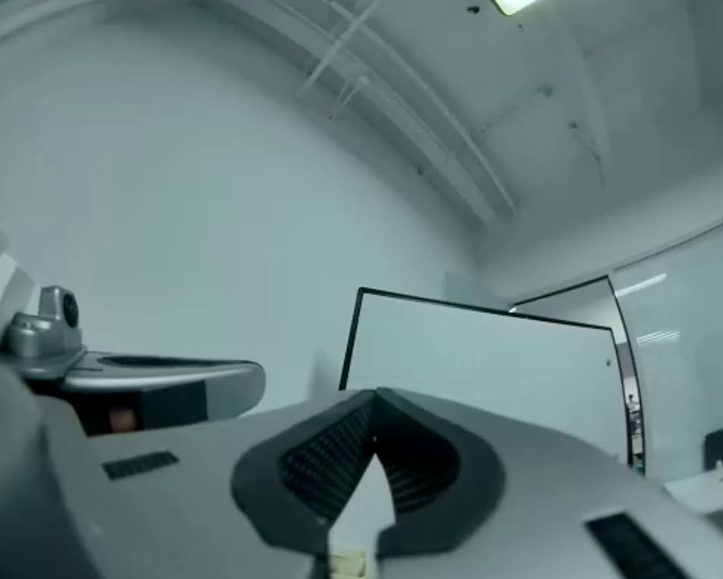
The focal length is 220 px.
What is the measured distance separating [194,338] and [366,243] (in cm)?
97.0

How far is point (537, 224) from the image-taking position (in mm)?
1960

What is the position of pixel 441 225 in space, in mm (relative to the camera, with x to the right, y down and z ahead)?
(781, -627, 2061)

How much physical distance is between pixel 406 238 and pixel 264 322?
1.161 m

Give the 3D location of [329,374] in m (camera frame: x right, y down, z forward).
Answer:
(-0.133, 0.350, 0.899)

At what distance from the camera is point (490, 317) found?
711 mm

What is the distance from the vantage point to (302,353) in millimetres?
854

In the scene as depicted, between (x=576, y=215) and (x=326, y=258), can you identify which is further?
(x=576, y=215)

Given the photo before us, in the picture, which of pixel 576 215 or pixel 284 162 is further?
pixel 576 215

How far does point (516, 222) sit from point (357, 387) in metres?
2.613

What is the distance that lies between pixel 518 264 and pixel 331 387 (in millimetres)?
2244

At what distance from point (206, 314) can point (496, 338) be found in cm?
96.9

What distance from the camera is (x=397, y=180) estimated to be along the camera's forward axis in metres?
1.753

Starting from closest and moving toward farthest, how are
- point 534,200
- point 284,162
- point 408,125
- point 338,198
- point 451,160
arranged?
point 284,162, point 338,198, point 408,125, point 451,160, point 534,200

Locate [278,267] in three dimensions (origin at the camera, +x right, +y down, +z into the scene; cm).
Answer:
(-34.0, -8.9, 89.4)

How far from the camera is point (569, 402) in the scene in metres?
0.564

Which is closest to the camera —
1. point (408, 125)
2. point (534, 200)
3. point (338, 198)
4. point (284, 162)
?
point (284, 162)

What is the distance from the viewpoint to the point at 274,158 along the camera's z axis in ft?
3.303

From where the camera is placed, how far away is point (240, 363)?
11.7 centimetres

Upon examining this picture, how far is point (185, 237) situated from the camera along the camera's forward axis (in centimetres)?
67.3

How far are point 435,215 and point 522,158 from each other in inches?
45.93

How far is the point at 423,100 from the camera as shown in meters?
1.495

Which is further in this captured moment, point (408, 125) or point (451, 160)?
point (451, 160)
